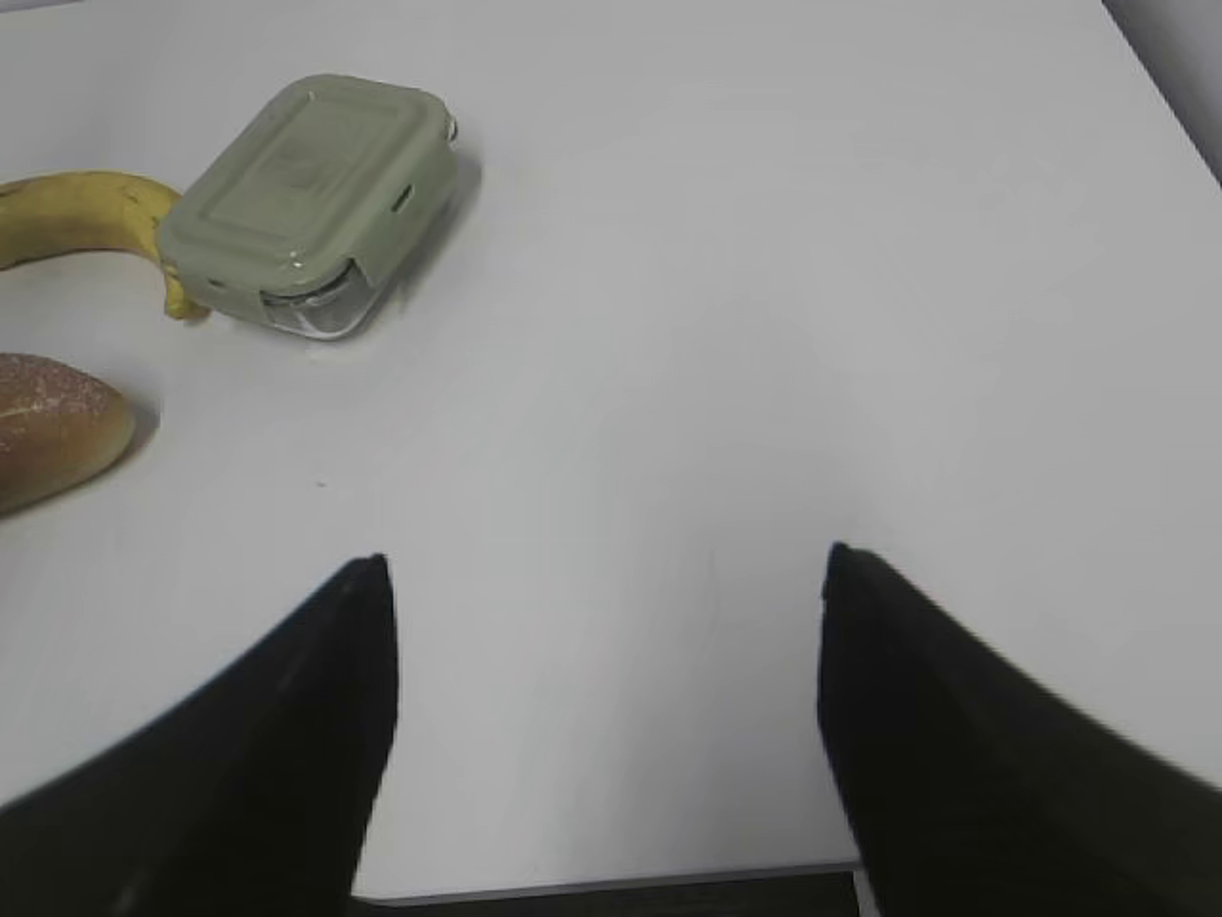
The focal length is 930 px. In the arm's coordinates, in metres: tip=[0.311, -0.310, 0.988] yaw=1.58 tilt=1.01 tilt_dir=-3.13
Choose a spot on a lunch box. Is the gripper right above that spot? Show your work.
Lunch box: at (314, 190)
Spot straight below the gripper: (609, 877)
Offset right in the picture ~ -0.125 m
Offset up in the picture ~ 0.274 m
Picture right, in the arm's axes = (cos(yaw), sin(yaw)) = (cos(1.58), sin(1.58)) = (-0.009, 1.000)
Picture up, in the arm's axes = (-sin(yaw), cos(yaw)) = (-1.000, -0.009)
Move = offset right * picture right + offset up * picture up = -0.125 * (-0.009, 1.000) + 0.274 * (-1.000, -0.009) = (-0.273, -0.127) m
Target = tip + move = (0.311, -0.310) + (-0.273, -0.127) = (0.038, -0.437) m
Distance to move = sqrt((-0.273)**2 + (-0.127)**2) = 0.301 m
Lined up (within 0.02 m)? 0.301 >= 0.02, so no
